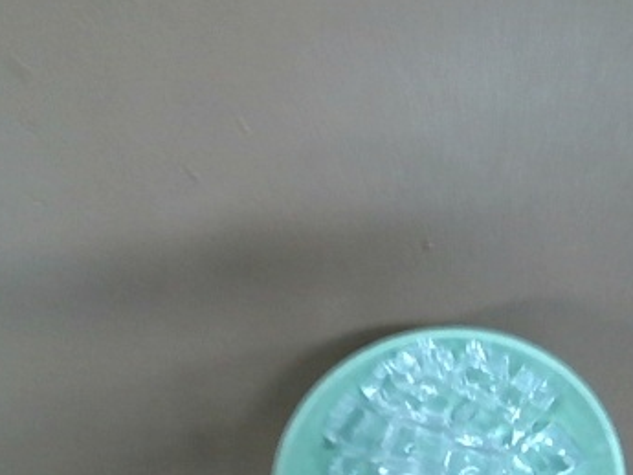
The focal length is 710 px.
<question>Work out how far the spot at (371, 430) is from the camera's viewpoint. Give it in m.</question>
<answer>0.287 m</answer>
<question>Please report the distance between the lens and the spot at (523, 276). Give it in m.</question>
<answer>0.298 m</answer>
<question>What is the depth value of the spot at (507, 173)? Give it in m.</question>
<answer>0.296 m</answer>
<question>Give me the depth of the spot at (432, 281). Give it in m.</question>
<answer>0.303 m</answer>
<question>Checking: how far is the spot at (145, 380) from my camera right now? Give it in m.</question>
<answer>0.319 m</answer>
